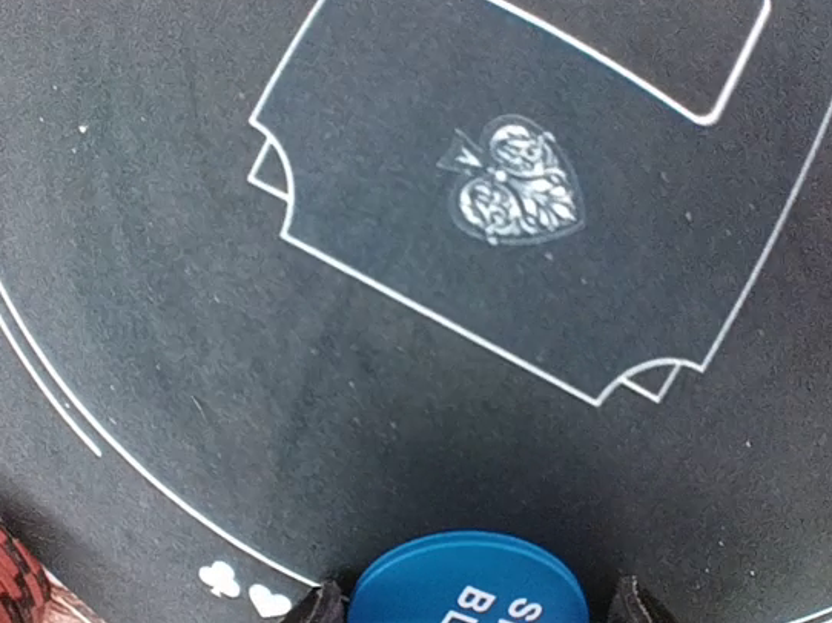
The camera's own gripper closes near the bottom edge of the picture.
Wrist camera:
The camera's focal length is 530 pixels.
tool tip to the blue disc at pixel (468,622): 5 mm
